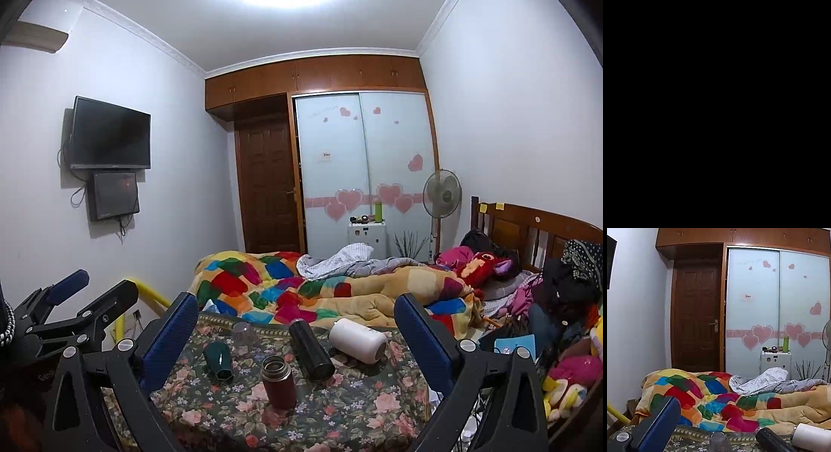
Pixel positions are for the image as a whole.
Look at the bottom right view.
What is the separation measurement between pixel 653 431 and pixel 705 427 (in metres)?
0.788

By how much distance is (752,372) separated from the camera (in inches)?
95.75

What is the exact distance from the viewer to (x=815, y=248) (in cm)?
217.2

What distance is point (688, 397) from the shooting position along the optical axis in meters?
0.995

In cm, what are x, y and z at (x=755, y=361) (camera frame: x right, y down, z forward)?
(48.5, 28.0, 241.9)

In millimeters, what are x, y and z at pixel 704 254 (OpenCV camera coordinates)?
(-282, -1339, 2715)

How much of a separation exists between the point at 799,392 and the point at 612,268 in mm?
1851

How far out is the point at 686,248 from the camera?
8.109 feet

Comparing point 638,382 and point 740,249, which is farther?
point 740,249

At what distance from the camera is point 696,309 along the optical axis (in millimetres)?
3040

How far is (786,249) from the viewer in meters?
2.210

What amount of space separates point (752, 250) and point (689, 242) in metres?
0.879

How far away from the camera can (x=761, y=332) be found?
2386 millimetres

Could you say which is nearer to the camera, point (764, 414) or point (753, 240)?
point (764, 414)

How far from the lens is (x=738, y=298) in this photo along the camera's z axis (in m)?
2.378

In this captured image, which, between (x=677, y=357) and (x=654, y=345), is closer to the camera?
(x=654, y=345)

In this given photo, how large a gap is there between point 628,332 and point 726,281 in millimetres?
1376
